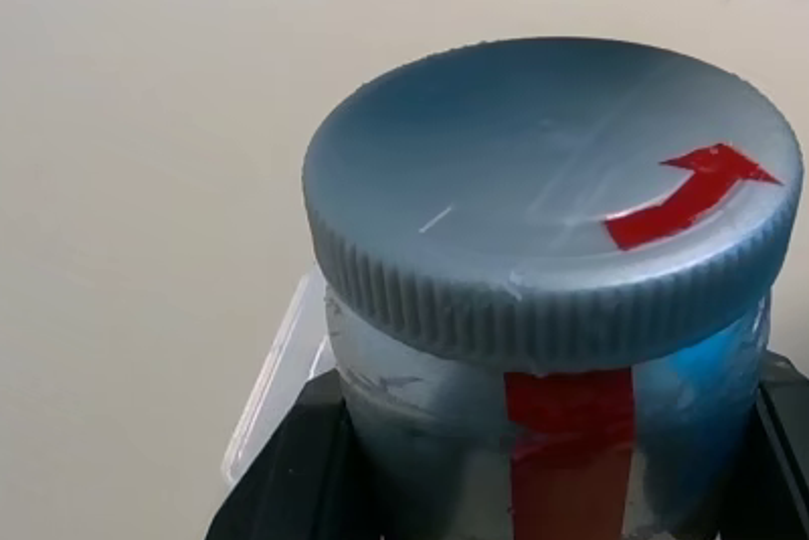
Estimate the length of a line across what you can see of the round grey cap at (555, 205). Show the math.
True span ≈ 4.9 cm
Edge pixels: (306, 205), (795, 205)
Apparent span = 795 − 306 = 489 px
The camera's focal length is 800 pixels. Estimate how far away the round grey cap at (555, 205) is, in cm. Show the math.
Depth = focal length × true span / apparent span = 800 × 4.9 / 489 = 8.0 cm
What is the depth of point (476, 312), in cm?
7.2
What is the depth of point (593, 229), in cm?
7.4
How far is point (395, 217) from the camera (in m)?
0.077
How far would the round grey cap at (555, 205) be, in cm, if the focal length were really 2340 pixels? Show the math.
Depth = focal length × true span / apparent span = 2340 × 4.9 / 489 = 23.4 cm
